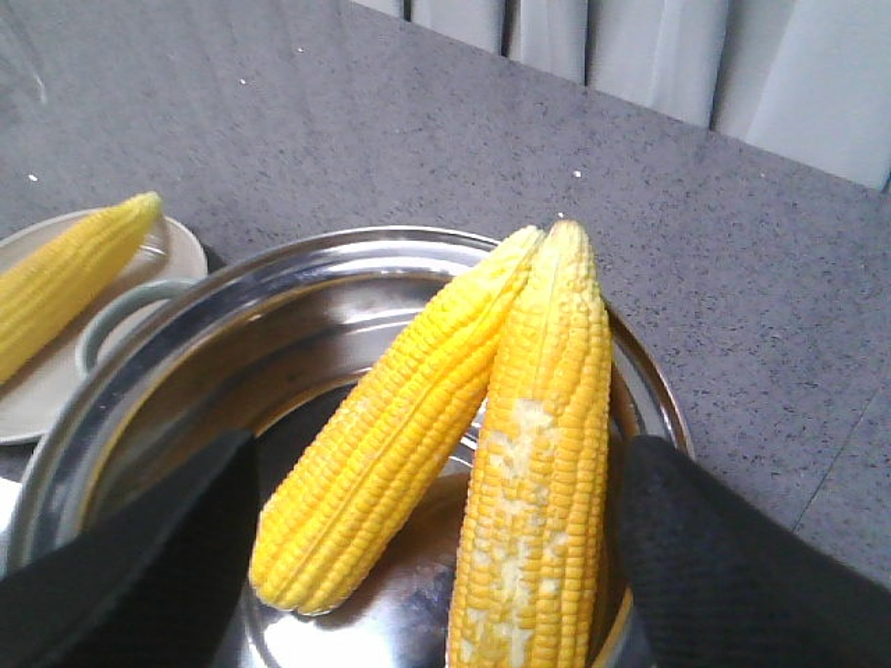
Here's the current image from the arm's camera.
Prompt: Lateral offset, tool tip to the corn at (521, 611)?
Response: Roughly 2.7cm right for the corn at (521, 611).

Prompt: Question for the scene: gripper goes 10cm ahead in its facing direction — is the corn at (521, 611) still beyond it?
Response: nope

Prompt: What is the remaining forward travel for the fingers to reach the cream plate?
Response: 30.1cm forward.

Prompt: From the hand camera, give the corn at (521, 611)'s vertical offset from the gripper centerline.
Response: Approximately 10.8cm down.

Prompt: By how much, and which way, is the cream plate off to the side of the gripper?
Response: Approximately 25.8cm left.

